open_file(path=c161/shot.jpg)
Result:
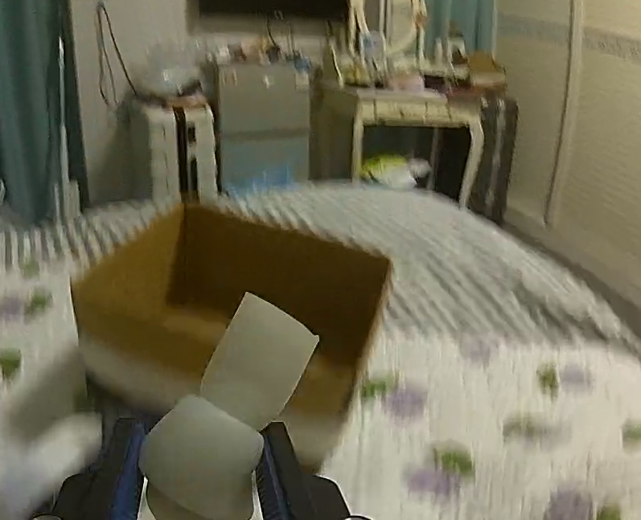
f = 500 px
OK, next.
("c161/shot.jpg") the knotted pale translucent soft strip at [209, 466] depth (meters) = 0.10
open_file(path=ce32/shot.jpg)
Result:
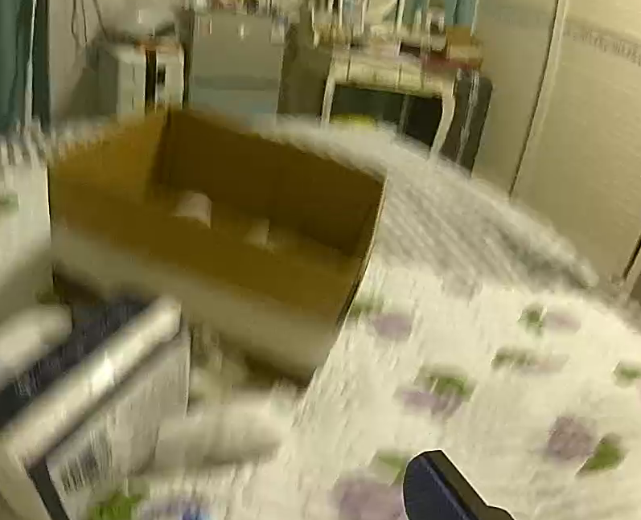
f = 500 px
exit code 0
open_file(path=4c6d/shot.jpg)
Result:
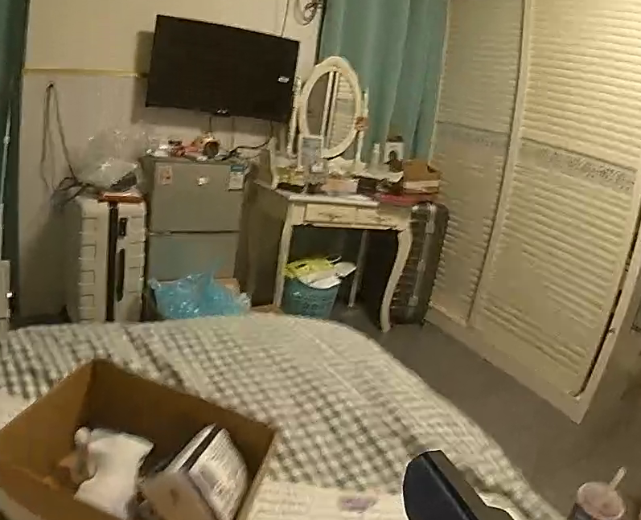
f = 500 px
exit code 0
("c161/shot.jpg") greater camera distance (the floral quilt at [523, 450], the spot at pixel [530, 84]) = spot at pixel [530, 84]
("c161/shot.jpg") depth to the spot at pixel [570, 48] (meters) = 2.14
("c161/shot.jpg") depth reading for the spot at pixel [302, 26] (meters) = 2.17
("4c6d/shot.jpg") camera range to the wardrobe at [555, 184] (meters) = 2.22
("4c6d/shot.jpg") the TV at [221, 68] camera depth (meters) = 2.13
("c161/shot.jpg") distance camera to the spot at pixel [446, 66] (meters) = 2.31
